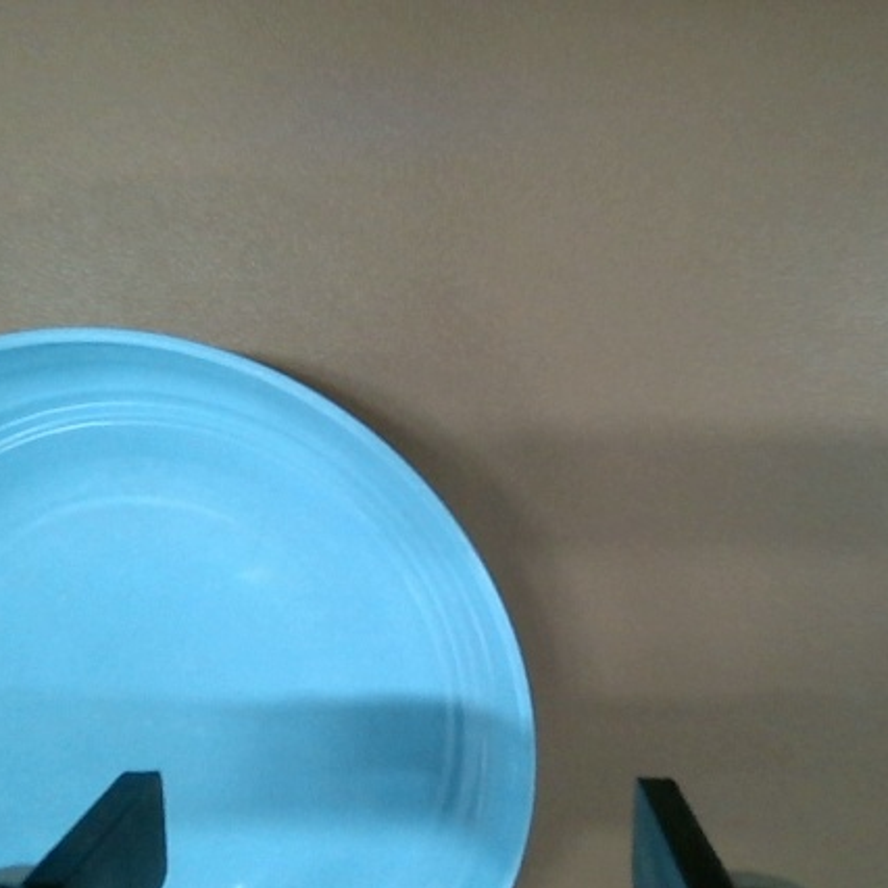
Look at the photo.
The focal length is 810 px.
1. camera view, up or down, to get the fingers pointed at the blue plate at <144, 649>
Tell me briefly.
Up, in the camera frame.
2. is the blue plate at <144, 649> on the gripper's right side
no
